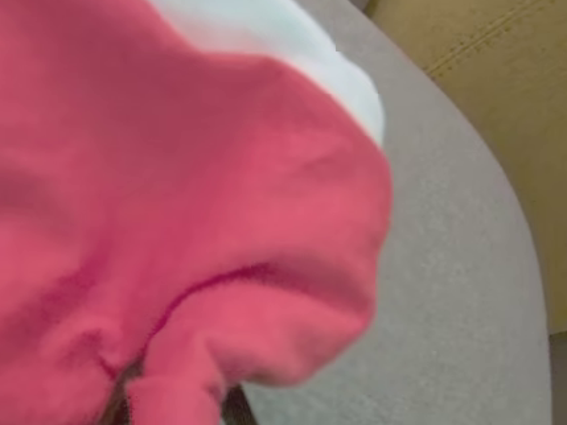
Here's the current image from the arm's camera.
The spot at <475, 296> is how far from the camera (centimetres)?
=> 29
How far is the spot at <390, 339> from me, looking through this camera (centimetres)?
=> 23
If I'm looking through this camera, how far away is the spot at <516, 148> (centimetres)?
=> 43
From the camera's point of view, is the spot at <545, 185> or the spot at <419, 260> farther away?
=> spot at <545, 185>
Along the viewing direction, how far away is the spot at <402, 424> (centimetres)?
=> 21
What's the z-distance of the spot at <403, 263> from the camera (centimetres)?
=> 25
